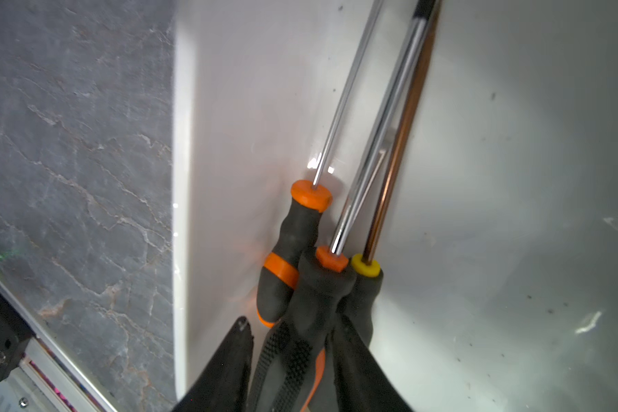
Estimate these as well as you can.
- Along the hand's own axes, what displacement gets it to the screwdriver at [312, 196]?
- Right 0.4 in, up 1.7 in, forward 1.2 in
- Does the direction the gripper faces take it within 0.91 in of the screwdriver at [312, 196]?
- No
